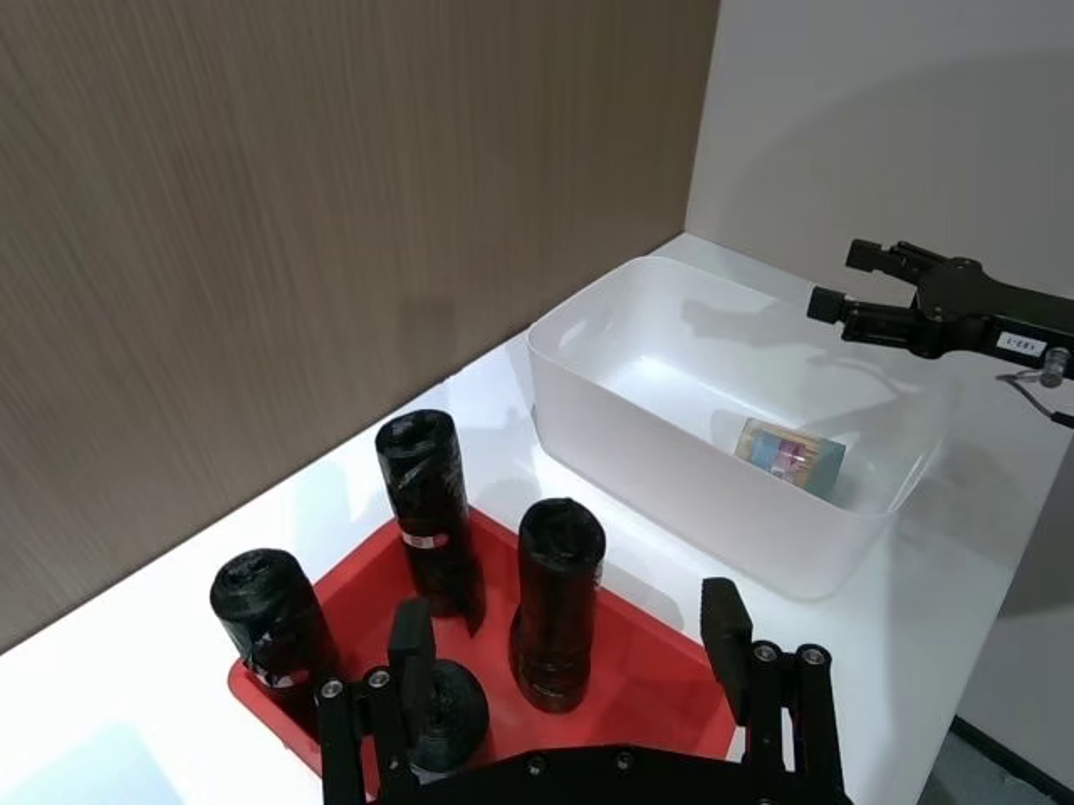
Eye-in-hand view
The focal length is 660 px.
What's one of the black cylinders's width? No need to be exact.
4 centimetres
